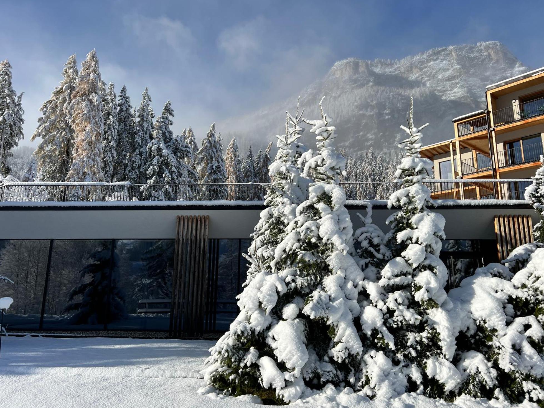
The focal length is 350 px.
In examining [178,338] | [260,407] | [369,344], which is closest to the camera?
[260,407]

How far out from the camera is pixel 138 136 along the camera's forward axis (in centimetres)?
2744

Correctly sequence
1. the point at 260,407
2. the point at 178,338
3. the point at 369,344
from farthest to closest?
1. the point at 178,338
2. the point at 369,344
3. the point at 260,407

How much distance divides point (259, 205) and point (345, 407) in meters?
6.68

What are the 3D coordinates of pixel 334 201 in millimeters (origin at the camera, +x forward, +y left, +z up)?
(6606, -1176, 52)

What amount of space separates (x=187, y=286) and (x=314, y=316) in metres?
5.64

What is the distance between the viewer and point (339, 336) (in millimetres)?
5848

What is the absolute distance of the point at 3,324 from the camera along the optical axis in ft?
36.5

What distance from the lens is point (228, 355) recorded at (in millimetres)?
5781

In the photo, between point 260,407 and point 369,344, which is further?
point 369,344

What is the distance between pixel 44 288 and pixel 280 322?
931 cm

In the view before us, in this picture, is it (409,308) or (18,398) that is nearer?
(18,398)

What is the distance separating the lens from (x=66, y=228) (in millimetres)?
11485

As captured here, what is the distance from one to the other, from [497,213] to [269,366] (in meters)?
9.02

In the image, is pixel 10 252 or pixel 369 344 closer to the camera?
pixel 369 344

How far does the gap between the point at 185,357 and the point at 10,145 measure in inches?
1044

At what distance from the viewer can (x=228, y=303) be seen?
10914 millimetres

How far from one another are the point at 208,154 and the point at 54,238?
2428 cm

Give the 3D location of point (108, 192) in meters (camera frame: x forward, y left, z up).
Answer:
(15.20, 7.07, 0.49)

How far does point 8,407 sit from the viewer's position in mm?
4854

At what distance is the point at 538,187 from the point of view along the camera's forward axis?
7980 millimetres

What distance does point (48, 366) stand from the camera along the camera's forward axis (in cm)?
662

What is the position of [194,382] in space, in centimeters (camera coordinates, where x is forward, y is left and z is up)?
(596, 132, -301)
